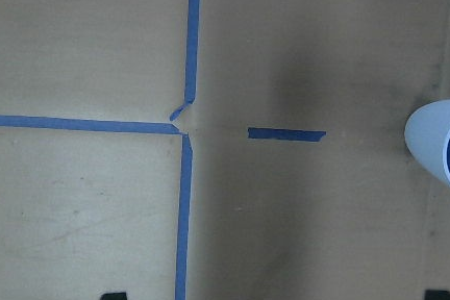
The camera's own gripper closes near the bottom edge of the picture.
Operator: Tell me the along-axis distance from the gripper's tips to the cup near (448, 131).
Robot: Ignoring sideways offset, the cup near (448, 131) is ahead of the fingertips along the gripper's pointing direction by 202 mm.
Operator: In the left-right direction, how far is the cup near (448, 131) from the fingers?
Robot: The left/right displacement of the cup near (448, 131) relative to the tool tip is 141 mm right.
